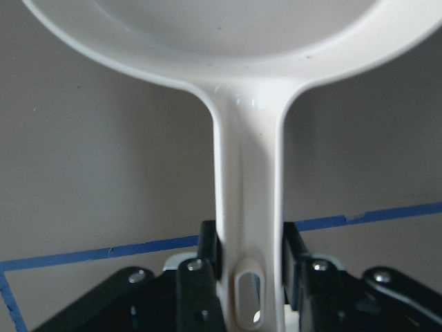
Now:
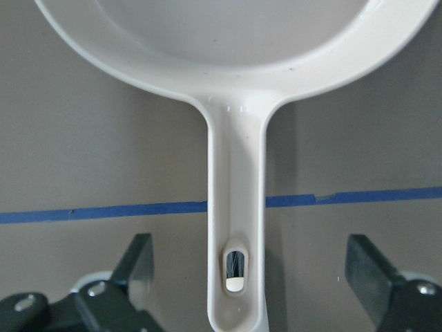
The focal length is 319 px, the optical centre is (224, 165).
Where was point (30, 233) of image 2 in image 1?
[73, 273]
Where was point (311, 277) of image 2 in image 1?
hidden
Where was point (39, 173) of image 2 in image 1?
[78, 216]
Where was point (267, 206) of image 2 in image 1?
[299, 230]
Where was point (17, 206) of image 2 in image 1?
[59, 248]
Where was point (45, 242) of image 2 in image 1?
[87, 281]
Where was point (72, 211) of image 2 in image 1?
[112, 249]
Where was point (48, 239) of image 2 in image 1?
[90, 278]
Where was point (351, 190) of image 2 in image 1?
[381, 208]
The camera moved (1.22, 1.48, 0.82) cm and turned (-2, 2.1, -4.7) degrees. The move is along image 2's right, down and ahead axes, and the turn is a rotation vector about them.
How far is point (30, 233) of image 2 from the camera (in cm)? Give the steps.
Match in image 1: (73, 273)
Lens distortion: small
With the camera's turn undone = (73, 273) rotated by (2, -2.1, 4.7) degrees = (52, 249)
Parallax in x = 52 - 30 = 22 px
Pixels from centre = 52 - 224 = -172 px
Depth = (focal length · move right - pixels from centre · move ahead) / parallax = (319 · 1.22 - (-172) · 0.82) / 22 = (389.18 - (-141.04)) / 22 = 530.22 / 22 = 24.1 cm
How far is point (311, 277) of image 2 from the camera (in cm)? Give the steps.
Match in image 1: hidden, so can't triangulate
Depth ≈ 26.6 cm
